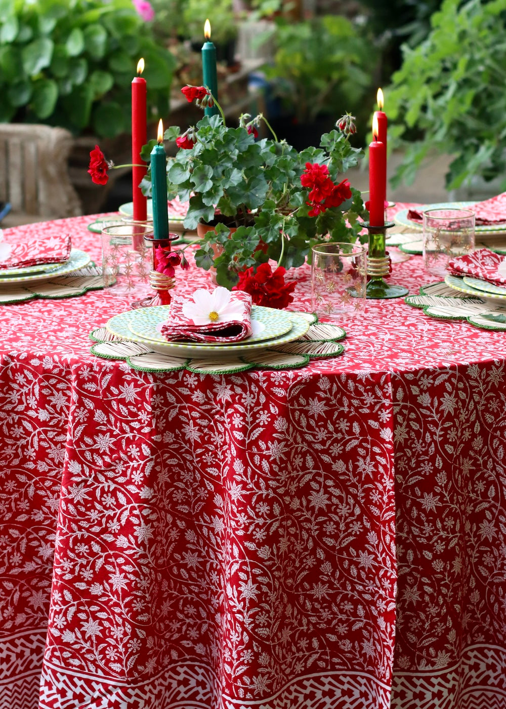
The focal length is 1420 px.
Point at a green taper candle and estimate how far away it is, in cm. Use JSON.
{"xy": [159, 187], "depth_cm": 211.5}
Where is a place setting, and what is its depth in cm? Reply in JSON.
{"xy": [215, 335], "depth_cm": 200.6}
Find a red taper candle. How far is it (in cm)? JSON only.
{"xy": [139, 143], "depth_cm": 248.0}
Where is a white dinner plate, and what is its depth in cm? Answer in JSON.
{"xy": [208, 349], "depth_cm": 195.1}
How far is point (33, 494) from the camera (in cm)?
206.7
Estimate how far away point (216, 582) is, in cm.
202.3
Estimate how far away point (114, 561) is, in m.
1.993
